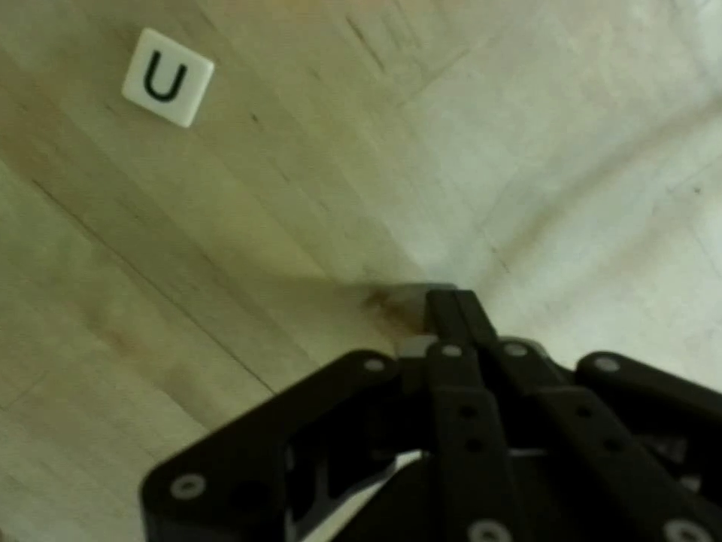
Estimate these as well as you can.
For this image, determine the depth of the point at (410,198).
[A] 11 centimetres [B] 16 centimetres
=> B
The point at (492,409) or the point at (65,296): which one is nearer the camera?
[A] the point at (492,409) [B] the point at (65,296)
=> A
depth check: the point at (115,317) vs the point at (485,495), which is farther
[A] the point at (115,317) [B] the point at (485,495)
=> A
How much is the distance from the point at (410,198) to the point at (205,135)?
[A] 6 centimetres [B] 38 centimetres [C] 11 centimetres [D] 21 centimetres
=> A
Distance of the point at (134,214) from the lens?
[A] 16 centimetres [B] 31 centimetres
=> A
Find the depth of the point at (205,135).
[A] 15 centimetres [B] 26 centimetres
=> A
